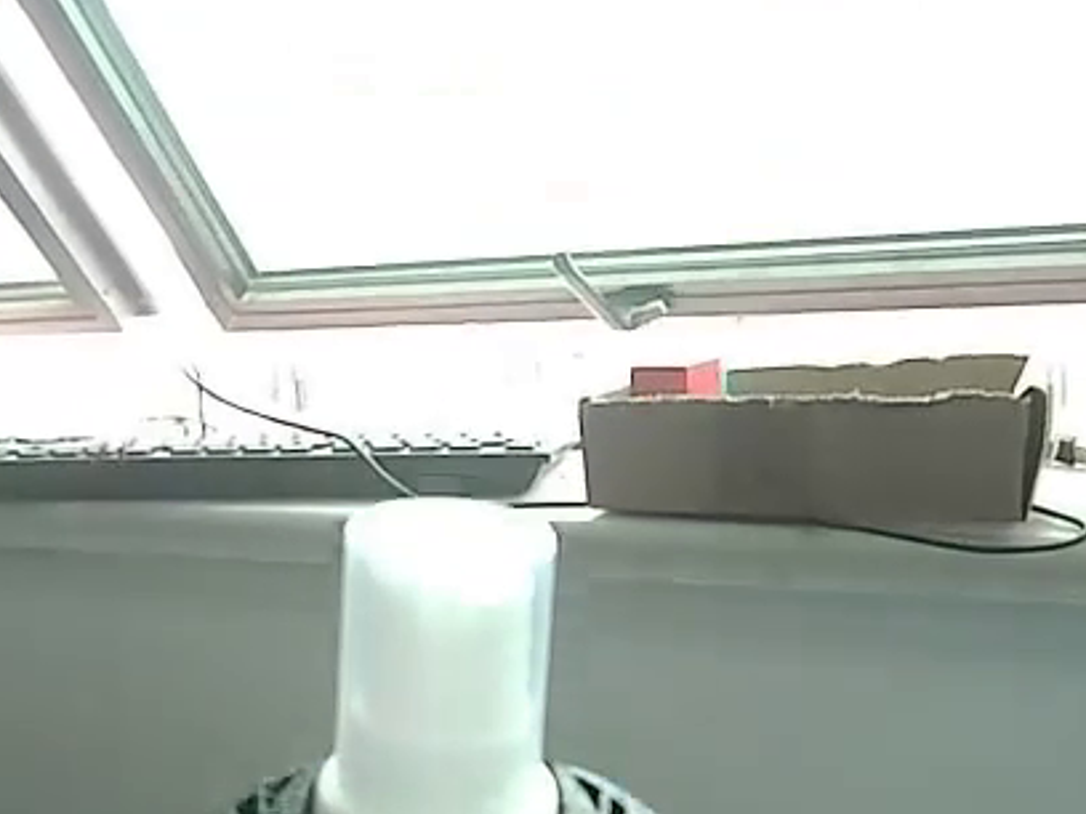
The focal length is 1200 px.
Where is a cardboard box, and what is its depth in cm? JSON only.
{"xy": [914, 442], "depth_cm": 44.5}
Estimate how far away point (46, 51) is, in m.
0.965
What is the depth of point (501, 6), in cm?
86.4
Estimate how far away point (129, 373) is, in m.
1.154
